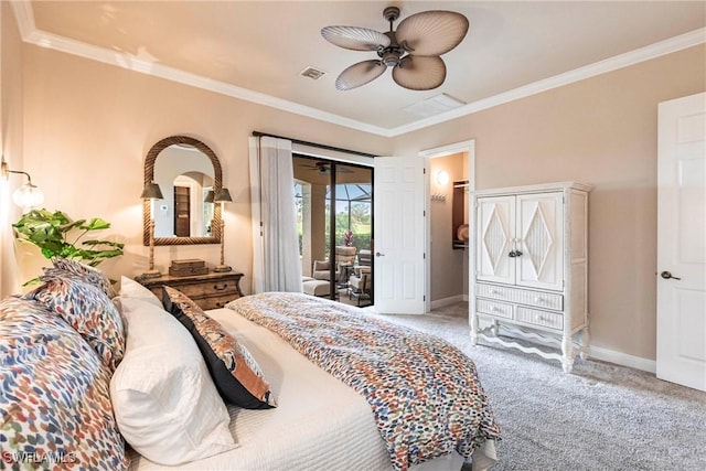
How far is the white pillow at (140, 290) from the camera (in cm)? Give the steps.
Opposite edges: (119, 292), (161, 302)
True size ≈ 25.2 cm
Apparent size = √((161 - 119)² + (302 - 292)²) = 43 px
Focal length ≈ 340 px
Distance = focal length · true size / apparent size = 340 · 25.2 / 43 = 199.3 cm
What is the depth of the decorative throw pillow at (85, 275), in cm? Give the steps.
Opposite edges: (54, 259), (116, 293)
True size ≈ 36.0 cm
Apparent size = √((116 - 54)² + (293 - 259)²) = 71 px
Distance = focal length · true size / apparent size = 340 · 36.0 / 71 = 172.4 cm
